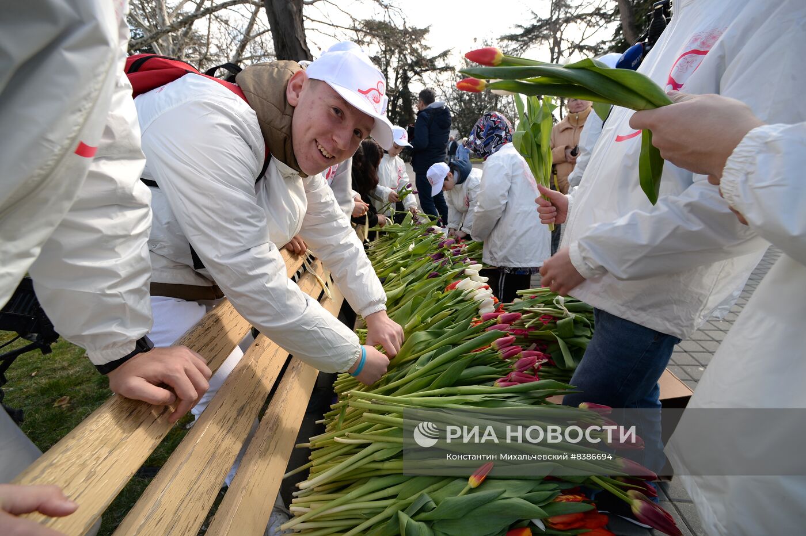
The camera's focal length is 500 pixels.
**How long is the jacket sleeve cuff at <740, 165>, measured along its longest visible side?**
0.111 m

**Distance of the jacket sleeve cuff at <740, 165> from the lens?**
0.693 m

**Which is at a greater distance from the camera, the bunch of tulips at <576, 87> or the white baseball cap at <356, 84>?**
the white baseball cap

